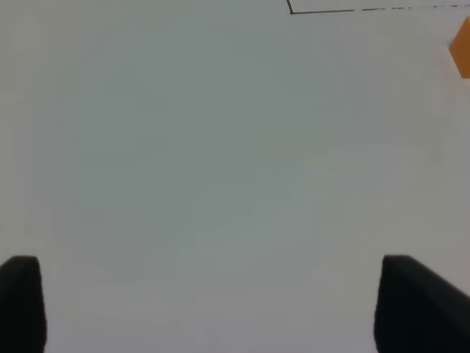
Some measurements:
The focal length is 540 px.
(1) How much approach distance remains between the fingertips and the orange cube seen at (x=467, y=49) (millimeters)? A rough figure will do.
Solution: Roughly 370 millimetres.
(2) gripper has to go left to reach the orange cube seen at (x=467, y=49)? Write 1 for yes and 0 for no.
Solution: 0
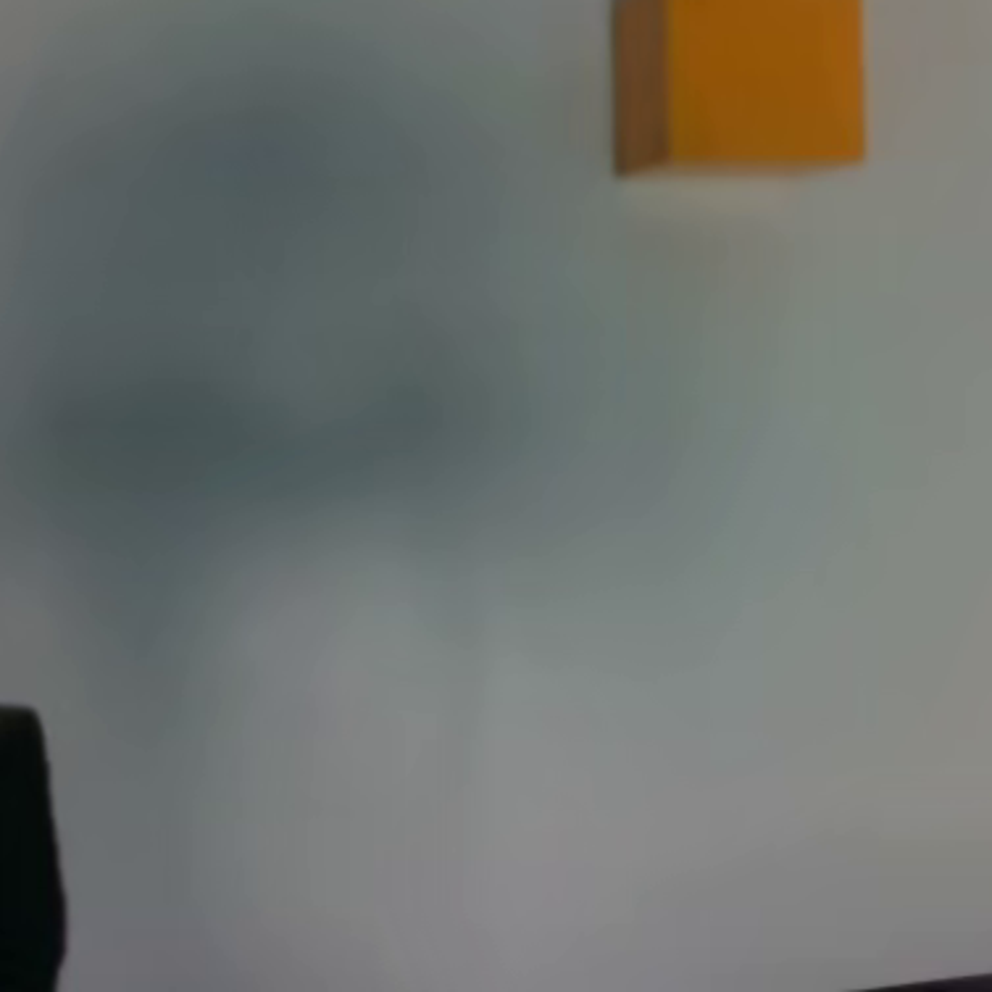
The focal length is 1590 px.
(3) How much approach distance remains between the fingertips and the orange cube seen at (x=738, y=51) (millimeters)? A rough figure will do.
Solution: Roughly 206 millimetres.
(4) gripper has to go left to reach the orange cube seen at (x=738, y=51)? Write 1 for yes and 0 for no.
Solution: 0
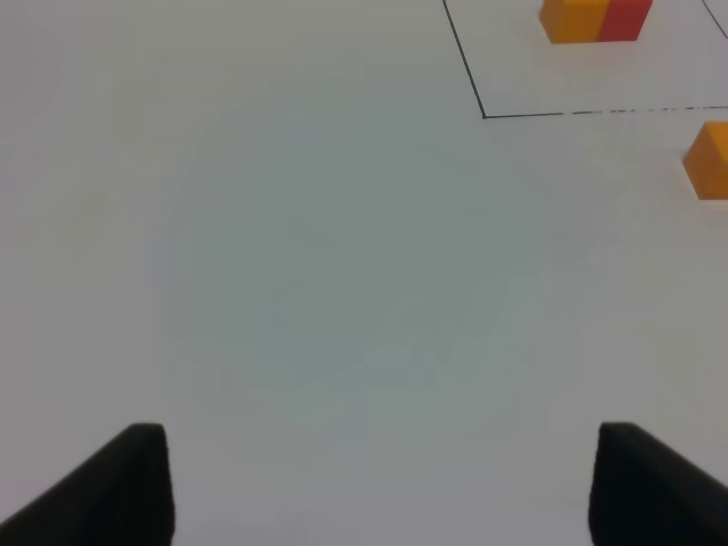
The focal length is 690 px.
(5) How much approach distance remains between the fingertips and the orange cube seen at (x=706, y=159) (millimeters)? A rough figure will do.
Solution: Roughly 368 millimetres.
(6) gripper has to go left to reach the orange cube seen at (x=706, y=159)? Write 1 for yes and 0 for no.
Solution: 0
